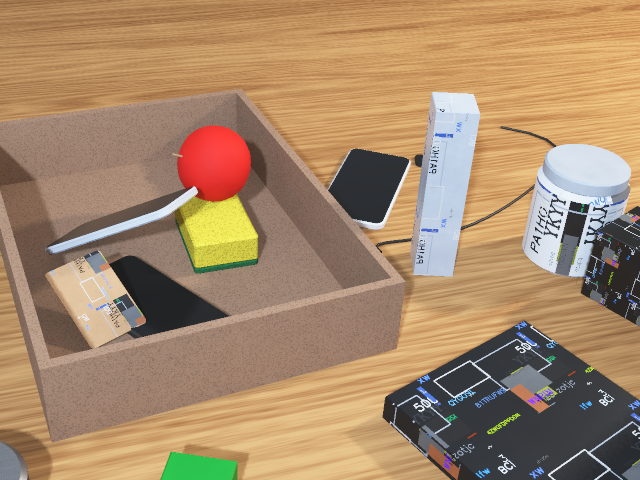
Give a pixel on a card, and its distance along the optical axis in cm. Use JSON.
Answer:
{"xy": [95, 299], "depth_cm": 78.0}

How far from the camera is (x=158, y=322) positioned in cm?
78.0

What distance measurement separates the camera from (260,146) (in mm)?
988

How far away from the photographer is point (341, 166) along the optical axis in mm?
1034

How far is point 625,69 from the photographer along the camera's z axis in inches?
52.88

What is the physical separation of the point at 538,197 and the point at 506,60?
0.536 meters

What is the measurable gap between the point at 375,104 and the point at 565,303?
451 mm

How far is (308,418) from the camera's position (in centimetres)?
71.0

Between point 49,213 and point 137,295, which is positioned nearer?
point 137,295

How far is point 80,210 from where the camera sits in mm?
937

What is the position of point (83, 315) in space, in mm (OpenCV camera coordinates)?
(-206, 66, 769)

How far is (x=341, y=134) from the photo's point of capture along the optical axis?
44.01 inches

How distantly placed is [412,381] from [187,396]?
0.190m

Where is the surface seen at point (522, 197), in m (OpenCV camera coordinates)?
(0.232, -0.049, 1.013)

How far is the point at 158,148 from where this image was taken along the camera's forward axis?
1.025m

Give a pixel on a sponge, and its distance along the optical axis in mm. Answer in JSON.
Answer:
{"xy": [217, 234], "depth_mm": 852}

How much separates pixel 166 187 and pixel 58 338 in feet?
0.872

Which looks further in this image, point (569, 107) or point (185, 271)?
point (569, 107)

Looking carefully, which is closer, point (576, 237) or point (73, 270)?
point (73, 270)
